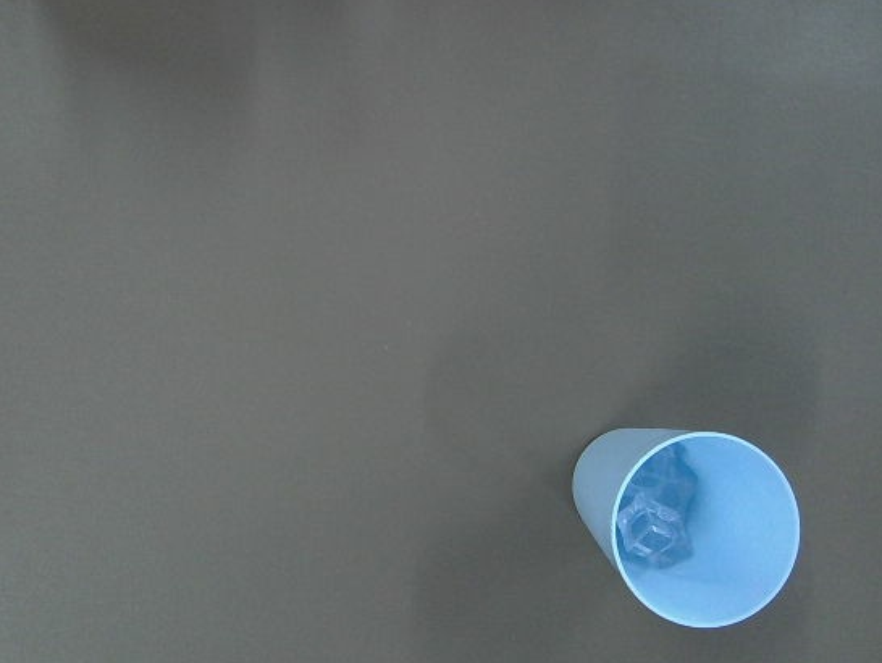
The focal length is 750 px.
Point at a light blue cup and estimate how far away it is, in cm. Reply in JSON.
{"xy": [690, 529], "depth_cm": 36.2}
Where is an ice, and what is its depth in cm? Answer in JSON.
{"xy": [659, 513], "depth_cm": 36.6}
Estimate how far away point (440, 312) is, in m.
0.38
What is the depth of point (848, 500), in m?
0.39
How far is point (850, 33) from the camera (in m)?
0.40
